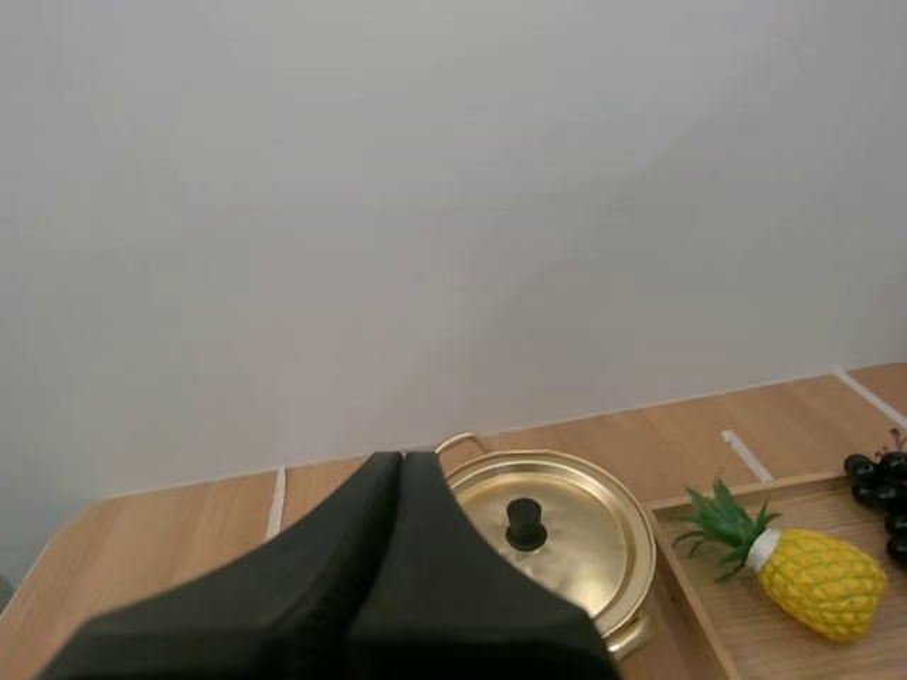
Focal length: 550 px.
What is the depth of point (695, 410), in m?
0.579
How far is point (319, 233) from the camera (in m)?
0.451
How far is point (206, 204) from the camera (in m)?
0.427
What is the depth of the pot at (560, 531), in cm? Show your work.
Actual size ≈ 15.7 cm
Edge pixels: (487, 454), (647, 595)
Size in pixels = √((647 - 487)² + (595 - 454)²) = 213 px
Distance = focal length × actual size / size in pixels = 550 × 15.7 / 213 = 40.5 cm
